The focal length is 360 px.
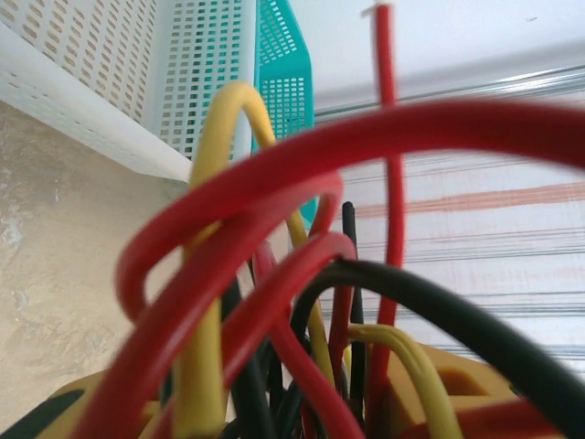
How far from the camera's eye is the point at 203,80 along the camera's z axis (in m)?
0.379

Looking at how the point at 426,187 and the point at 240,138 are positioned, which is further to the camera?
the point at 426,187

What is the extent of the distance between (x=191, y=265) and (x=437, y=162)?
82.8 cm

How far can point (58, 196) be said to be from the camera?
269 millimetres

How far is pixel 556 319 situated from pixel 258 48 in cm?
70.3

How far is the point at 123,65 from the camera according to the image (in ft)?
1.116

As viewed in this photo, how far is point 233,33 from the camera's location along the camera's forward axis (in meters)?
0.394

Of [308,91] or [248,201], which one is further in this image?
[308,91]

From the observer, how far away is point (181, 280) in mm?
52

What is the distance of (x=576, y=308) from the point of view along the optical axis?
65.1 cm

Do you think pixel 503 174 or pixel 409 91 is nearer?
pixel 503 174

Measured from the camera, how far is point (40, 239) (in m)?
0.254

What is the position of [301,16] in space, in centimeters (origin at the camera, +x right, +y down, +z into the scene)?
(2.3, -37.3, 65.9)

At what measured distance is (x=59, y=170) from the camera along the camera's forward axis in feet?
0.896

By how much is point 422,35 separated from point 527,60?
264 mm

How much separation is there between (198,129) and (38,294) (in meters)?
0.202

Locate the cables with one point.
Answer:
(256,191)

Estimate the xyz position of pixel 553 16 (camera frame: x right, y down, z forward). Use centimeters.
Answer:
(50.7, -38.5, 67.7)
